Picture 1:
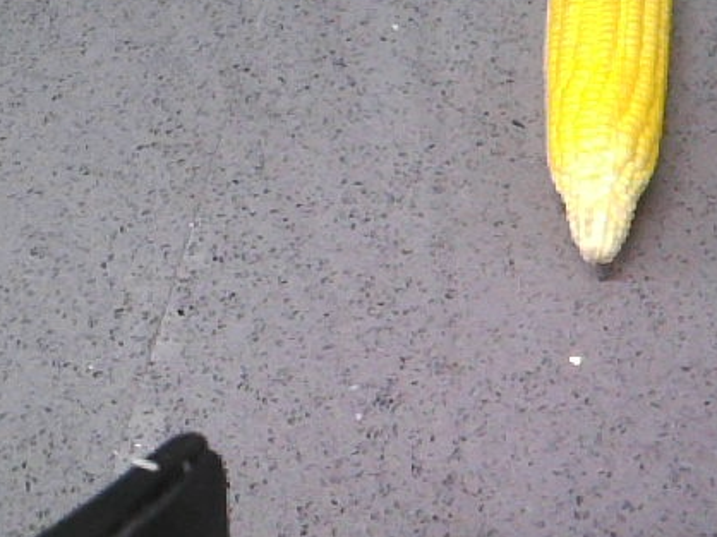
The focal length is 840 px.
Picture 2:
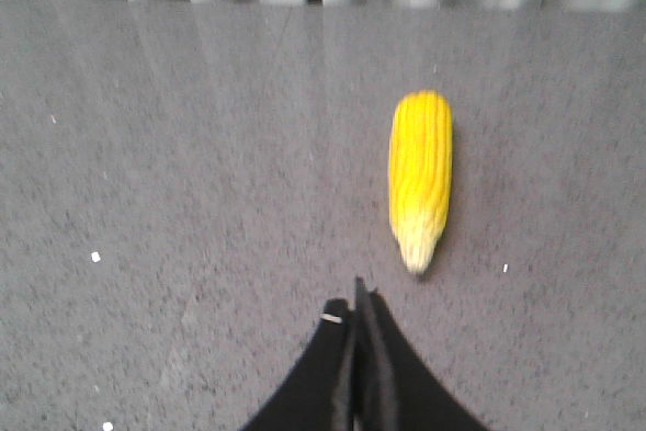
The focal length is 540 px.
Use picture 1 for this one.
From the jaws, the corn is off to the right as seen in the photo.
